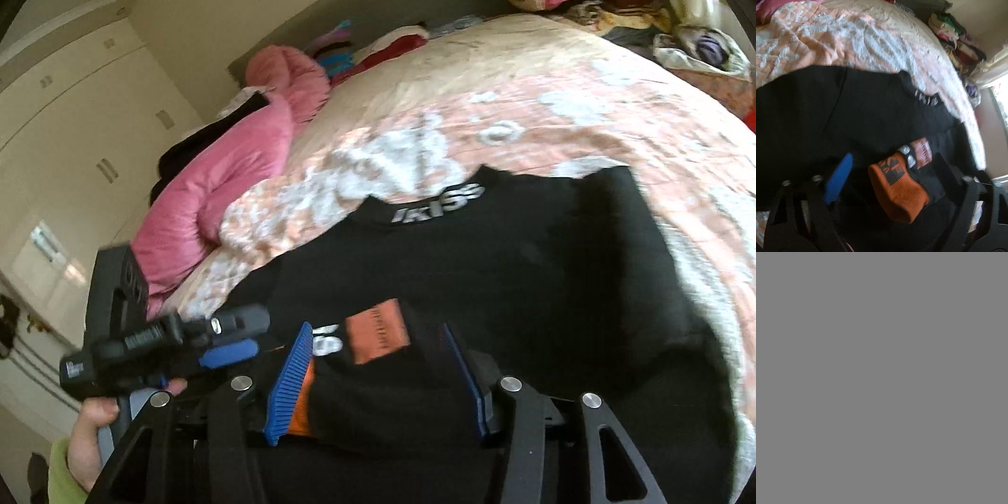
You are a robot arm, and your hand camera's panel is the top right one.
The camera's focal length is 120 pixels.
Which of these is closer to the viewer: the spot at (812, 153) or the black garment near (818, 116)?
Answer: spot at (812, 153)
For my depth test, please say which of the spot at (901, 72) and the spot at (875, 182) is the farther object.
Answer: spot at (901, 72)
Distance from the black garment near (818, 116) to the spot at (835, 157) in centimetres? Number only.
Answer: 4.9
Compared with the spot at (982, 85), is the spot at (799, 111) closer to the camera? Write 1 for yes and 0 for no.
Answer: 1
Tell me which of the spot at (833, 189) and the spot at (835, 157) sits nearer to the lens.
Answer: spot at (833, 189)
